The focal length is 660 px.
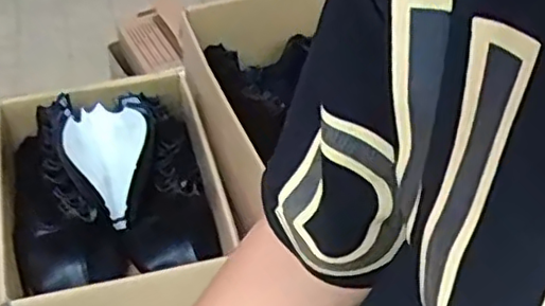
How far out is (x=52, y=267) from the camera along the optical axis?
905 millimetres

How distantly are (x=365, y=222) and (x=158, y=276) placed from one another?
0.509 meters

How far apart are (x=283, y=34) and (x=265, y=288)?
87.6 cm

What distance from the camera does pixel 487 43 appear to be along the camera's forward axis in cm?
22.6

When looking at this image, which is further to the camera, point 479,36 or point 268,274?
point 268,274

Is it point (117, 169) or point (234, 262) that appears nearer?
point (234, 262)

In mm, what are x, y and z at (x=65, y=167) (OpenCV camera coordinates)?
(-294, 21, 921)

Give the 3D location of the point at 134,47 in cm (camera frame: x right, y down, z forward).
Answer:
(-40.2, -30.4, 192.0)

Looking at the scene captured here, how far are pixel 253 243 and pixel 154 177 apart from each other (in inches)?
19.36

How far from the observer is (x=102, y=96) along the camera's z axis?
3.455ft

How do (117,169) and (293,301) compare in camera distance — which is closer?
(293,301)

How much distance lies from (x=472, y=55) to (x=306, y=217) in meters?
0.203

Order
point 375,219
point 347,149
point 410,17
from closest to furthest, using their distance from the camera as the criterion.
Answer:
point 410,17
point 347,149
point 375,219

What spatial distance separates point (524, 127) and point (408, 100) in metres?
0.077

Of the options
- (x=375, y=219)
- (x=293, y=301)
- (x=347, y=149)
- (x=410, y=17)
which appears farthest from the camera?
(x=293, y=301)

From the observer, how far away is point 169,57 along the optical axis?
6.487ft

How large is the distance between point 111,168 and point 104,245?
113 mm

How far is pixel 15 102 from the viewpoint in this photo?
1038 millimetres

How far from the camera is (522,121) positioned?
0.210 metres

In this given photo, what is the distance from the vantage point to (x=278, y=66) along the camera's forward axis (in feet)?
3.962

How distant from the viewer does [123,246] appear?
0.953m

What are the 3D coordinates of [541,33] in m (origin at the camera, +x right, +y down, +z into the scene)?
(0.076, -0.034, 0.201)

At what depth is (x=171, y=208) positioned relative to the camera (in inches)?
38.28
